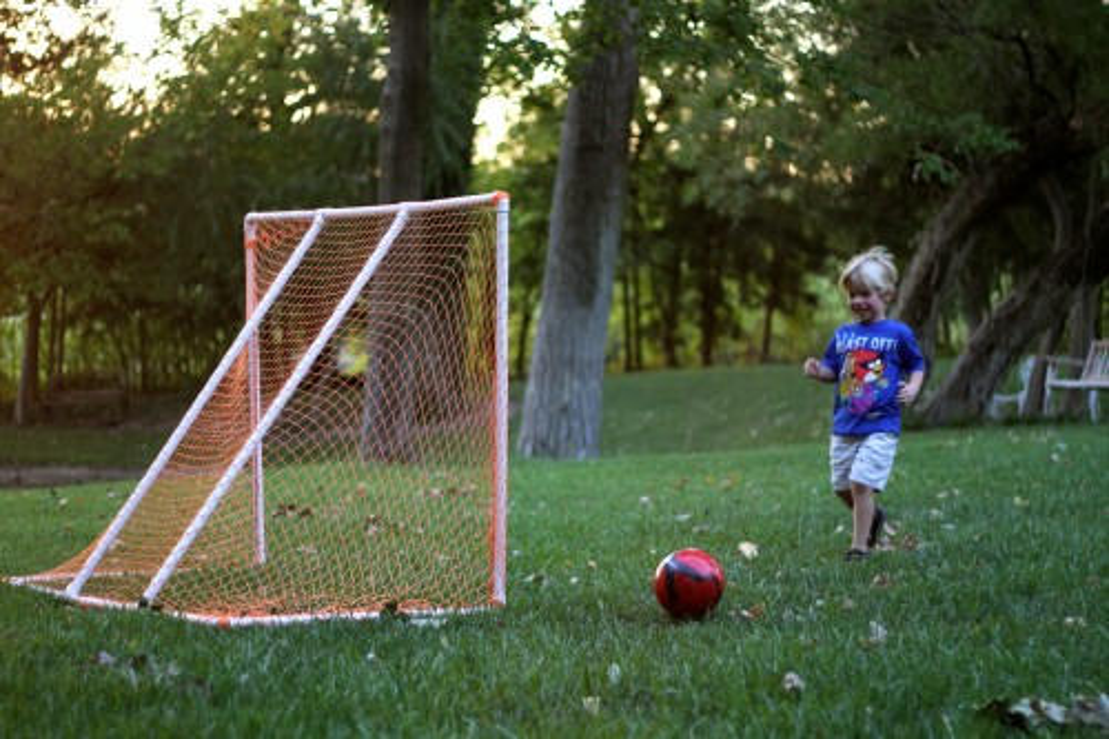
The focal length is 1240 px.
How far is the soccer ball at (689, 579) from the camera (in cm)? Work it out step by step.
Edges: (652, 584), (725, 584)
Real span ≈ 29.8 cm
Span in the image = 725 - 652 = 73 px
Distance = focal length * real span / span in the image = 1240 * 29.8 / 73 = 506.2 cm
